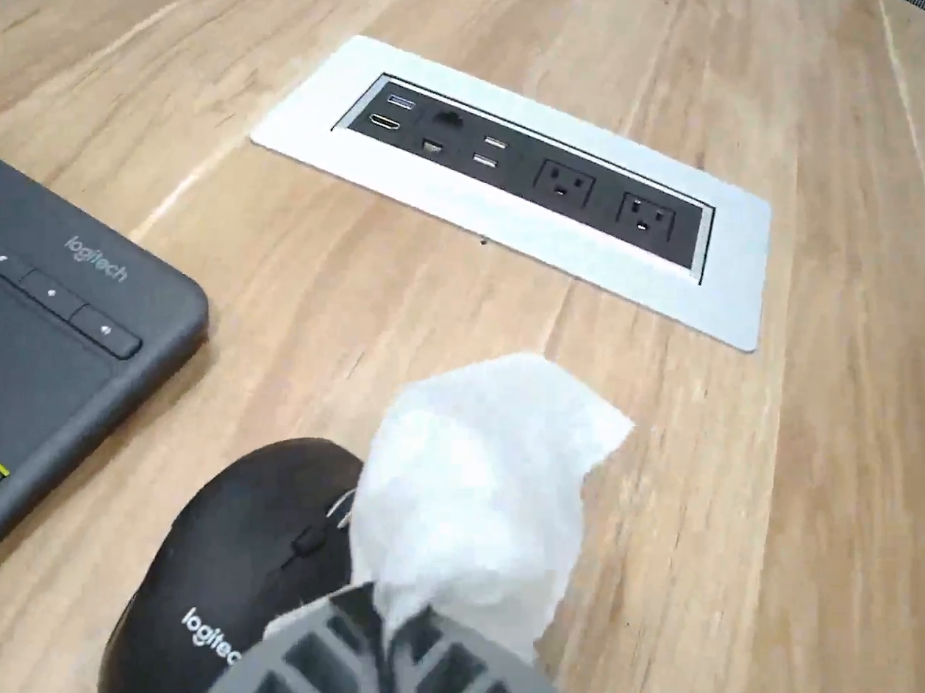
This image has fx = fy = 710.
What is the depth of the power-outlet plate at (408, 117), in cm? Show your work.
Actual size ≈ 17.9 cm
Opposite edges: (367, 99), (700, 238)
Apparent size = √((700 - 367)² + (238 - 99)²) = 361 px
Depth = focal length · actual size / apparent size = 710 · 17.9 / 361 = 35.2 cm
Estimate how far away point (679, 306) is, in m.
0.307
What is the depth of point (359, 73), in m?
0.371
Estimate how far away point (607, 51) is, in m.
0.430
